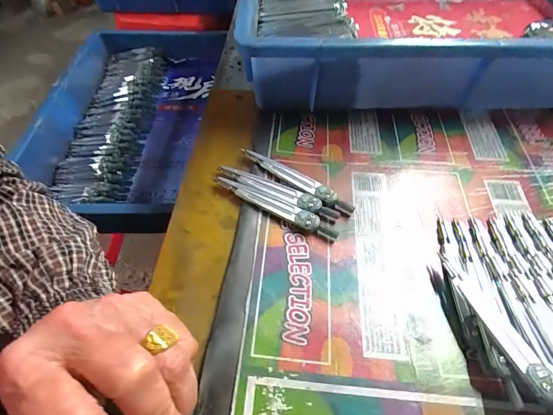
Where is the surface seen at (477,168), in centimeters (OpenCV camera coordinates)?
(17.8, -3.5, 29.9)

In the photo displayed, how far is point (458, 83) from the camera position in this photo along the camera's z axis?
0.308 meters

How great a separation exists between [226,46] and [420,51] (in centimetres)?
25.2

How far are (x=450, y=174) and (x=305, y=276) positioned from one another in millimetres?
163

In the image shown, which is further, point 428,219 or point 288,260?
point 428,219

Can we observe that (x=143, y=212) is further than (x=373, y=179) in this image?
Yes

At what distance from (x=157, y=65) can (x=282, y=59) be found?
45.9cm

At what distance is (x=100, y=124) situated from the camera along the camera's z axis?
1.787 feet

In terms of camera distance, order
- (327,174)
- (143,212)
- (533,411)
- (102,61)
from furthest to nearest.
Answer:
(102,61) → (143,212) → (327,174) → (533,411)

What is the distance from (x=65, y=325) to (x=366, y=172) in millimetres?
242

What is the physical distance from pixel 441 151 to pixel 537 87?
0.109 meters

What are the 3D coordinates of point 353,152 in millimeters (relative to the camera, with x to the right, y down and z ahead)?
(72, -51, 313)

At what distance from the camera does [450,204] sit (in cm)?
27.6

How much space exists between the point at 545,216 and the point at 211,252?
265 mm

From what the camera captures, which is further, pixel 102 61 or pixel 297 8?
pixel 102 61

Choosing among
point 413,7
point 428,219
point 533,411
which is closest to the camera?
point 533,411

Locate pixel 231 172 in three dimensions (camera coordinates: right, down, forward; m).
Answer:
(-0.038, -0.030, 0.287)

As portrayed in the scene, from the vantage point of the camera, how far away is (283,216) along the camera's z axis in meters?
0.265

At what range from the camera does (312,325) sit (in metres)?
0.217

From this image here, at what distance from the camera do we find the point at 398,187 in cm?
28.9

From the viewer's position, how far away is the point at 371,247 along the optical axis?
25.2cm

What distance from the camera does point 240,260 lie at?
0.792 ft

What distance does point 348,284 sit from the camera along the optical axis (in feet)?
0.772
